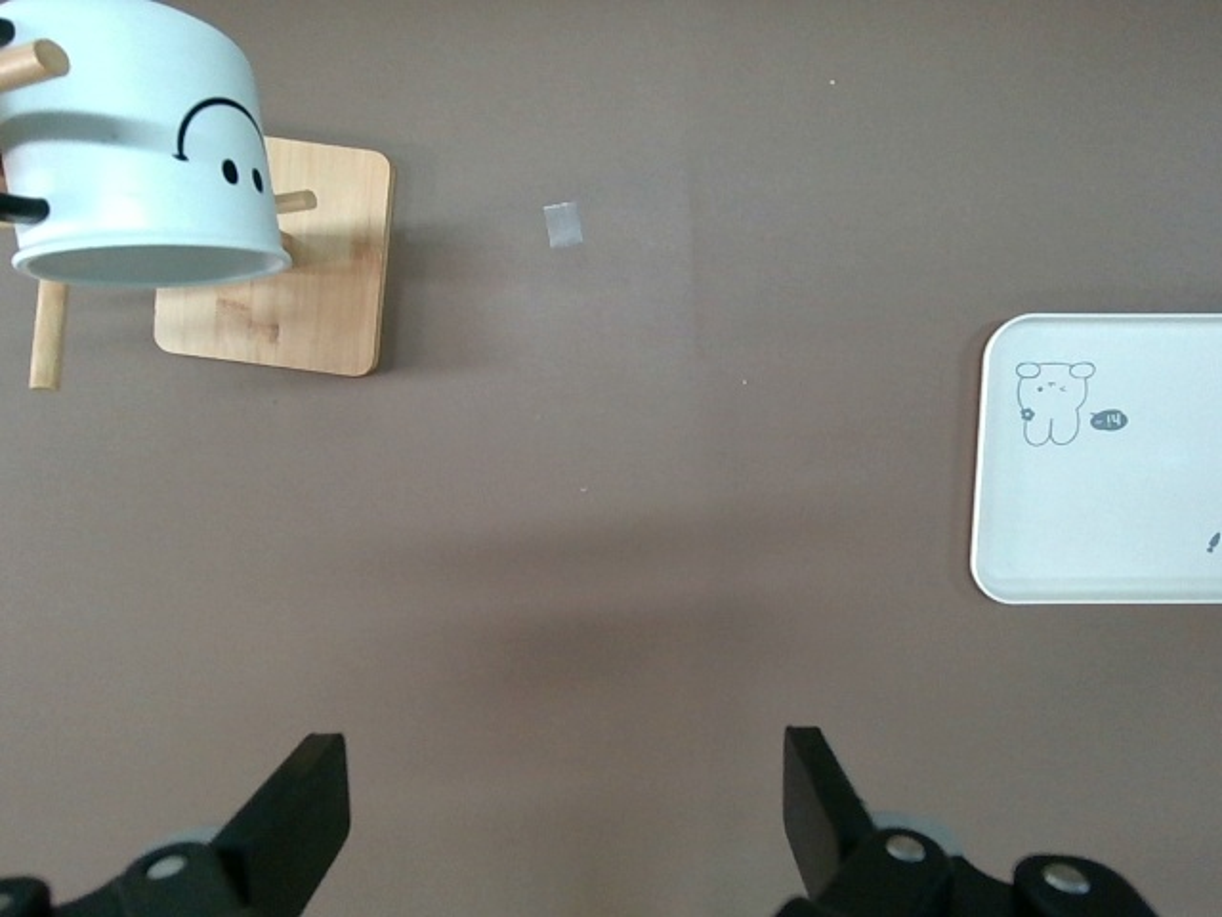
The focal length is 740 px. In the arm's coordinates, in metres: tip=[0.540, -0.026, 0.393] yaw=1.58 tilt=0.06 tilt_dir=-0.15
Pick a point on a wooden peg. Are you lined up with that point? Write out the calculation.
Wooden peg: pixel (52, 295)
Spot straight below the gripper: (608, 471)
Error right in the image ≈ -0.227 m
Error up in the image ≈ 0.116 m
Image right, in the arm's axes = (cos(yaw), sin(yaw)) = (cos(1.58), sin(1.58)) = (-0.009, 1.000)
Image up, in the arm's axes = (-sin(yaw), cos(yaw)) = (-1.000, -0.009)
Move = error right * image right + error up * image up = -0.227 * (-0.009, 1.000) + 0.116 * (-1.000, -0.009) = (-0.114, -0.228) m
New position = tip + move = (0.540, -0.026) + (-0.114, -0.228) = (0.426, -0.254) m
Distance to move = sqrt((-0.114)^2 + (-0.228)^2) = 0.255 m
Lined up (within 0.02 m)? 0.255 >= 0.02, so no
